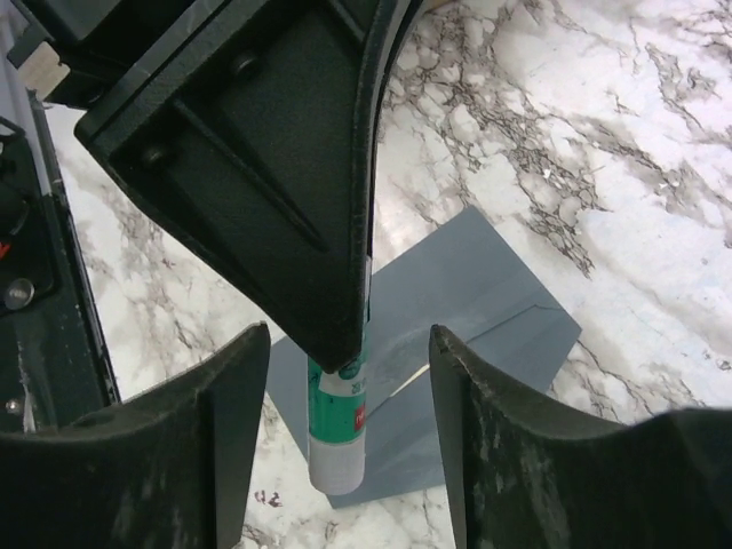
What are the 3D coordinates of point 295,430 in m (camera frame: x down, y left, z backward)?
(0.115, 0.056, -0.338)

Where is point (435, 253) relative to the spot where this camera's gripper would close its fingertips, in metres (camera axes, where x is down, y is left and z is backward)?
(-0.039, -0.059, -0.212)

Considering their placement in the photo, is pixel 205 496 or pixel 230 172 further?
pixel 230 172

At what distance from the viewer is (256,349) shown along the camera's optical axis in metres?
0.127

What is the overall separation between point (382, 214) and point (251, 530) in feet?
0.862

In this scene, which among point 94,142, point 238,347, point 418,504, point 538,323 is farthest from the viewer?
point 538,323

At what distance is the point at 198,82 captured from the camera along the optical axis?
0.098 metres

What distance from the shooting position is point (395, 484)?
31.2 cm

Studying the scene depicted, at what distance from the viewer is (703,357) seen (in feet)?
1.004

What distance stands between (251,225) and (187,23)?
47 mm

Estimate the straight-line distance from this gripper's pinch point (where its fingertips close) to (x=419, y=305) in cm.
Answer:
20.6

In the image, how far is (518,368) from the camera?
1.062ft

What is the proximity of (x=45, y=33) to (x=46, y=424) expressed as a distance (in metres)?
0.398

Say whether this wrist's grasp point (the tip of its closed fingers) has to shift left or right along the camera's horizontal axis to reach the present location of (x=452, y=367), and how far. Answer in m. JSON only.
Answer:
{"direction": "right", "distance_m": 0.026}

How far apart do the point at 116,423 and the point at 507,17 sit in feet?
1.546

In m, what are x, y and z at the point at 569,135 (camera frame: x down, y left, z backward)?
(-0.119, -0.167, -0.373)

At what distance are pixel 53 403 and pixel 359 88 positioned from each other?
0.415 metres

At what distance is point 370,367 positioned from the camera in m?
0.341

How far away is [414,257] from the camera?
363mm

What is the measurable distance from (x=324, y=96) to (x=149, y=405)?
7.7 centimetres

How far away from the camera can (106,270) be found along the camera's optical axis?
1.353 feet

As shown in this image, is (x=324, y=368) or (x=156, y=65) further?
(x=324, y=368)

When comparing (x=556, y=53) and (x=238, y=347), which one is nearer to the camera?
(x=238, y=347)

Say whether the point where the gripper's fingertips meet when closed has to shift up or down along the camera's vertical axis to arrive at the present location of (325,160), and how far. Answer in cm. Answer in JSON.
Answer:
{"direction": "up", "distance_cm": 4.8}

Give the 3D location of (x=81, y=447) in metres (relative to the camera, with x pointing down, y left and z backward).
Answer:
(0.020, 0.033, -0.051)

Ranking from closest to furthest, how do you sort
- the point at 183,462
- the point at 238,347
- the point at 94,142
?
the point at 183,462 → the point at 94,142 → the point at 238,347

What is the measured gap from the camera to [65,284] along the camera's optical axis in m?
0.412
